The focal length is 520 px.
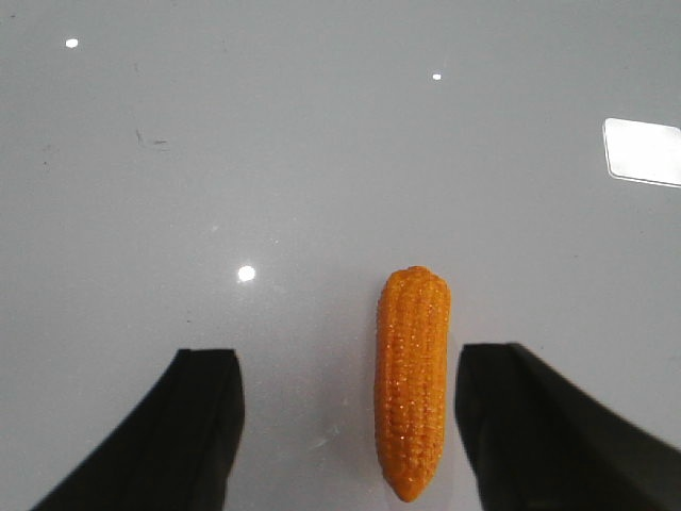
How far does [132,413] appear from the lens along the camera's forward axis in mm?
86

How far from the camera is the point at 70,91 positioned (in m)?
0.484

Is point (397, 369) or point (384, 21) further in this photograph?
point (384, 21)

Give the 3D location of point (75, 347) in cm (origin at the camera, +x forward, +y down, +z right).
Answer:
(34.2, 6.8, -17.0)

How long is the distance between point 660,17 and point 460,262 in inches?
16.41

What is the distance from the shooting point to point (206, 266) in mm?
380

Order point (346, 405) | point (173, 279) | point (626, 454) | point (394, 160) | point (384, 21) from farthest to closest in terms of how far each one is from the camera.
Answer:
point (384, 21)
point (394, 160)
point (173, 279)
point (346, 405)
point (626, 454)

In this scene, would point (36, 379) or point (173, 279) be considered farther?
point (173, 279)

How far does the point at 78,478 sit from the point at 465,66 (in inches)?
20.41

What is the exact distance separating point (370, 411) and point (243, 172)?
21.8 centimetres

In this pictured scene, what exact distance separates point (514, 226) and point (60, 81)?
426 mm

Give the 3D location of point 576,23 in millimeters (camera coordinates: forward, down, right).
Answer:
(565, -234, 256)

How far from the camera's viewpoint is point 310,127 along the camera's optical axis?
1.528 feet

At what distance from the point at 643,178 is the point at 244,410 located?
0.437m

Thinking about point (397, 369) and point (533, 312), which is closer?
point (397, 369)

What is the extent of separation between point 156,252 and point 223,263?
5.0 centimetres

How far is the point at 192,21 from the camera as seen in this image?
0.549 metres

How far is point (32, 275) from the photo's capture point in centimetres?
37.2

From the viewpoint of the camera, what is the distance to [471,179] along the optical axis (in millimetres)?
435

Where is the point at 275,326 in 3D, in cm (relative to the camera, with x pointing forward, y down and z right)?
(35.5, 5.6, -4.2)

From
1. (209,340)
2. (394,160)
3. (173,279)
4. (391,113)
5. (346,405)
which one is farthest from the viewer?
(391,113)

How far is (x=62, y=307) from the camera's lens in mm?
358

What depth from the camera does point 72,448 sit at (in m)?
0.308
